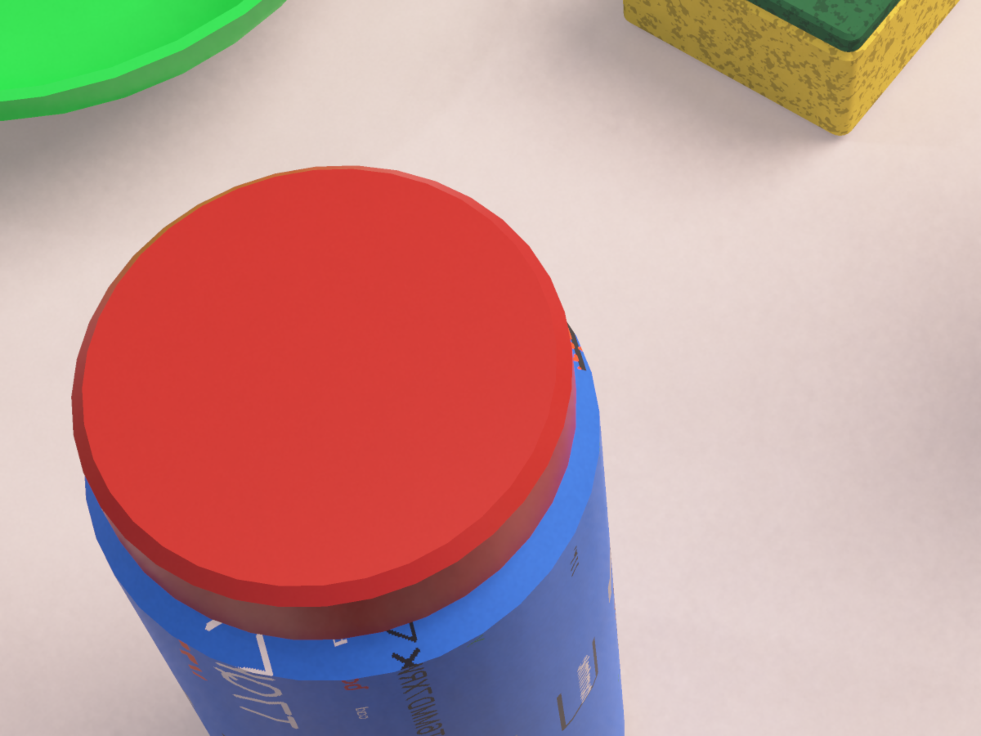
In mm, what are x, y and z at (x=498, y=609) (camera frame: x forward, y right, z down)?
(276, 1, 32)

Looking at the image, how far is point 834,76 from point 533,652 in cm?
20.1

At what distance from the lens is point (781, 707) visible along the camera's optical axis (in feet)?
1.330

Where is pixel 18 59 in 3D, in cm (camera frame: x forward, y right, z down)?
(49.6, -11.3, -7.4)

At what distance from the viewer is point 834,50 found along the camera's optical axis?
0.445 metres

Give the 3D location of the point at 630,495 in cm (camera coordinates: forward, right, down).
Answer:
(43.1, 2.9, 2.6)

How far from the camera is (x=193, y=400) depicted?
274 millimetres

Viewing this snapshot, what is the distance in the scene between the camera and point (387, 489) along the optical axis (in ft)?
0.871

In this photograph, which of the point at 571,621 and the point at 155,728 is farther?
the point at 155,728

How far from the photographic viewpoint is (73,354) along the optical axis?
1.507 feet

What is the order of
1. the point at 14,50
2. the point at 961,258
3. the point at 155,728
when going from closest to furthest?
the point at 155,728, the point at 961,258, the point at 14,50

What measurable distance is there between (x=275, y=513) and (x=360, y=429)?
1.6 centimetres

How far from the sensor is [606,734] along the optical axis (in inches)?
14.26

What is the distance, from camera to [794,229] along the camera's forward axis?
46.0 centimetres

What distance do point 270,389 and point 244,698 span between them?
1.81 inches

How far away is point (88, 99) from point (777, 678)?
0.624 ft

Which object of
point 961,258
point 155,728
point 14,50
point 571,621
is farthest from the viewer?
point 14,50

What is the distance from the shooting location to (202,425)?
272 millimetres

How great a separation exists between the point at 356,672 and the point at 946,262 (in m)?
0.222

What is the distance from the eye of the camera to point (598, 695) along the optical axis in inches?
13.44

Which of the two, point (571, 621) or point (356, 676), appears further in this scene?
point (571, 621)

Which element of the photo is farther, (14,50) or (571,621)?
(14,50)

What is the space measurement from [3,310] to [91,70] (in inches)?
2.50
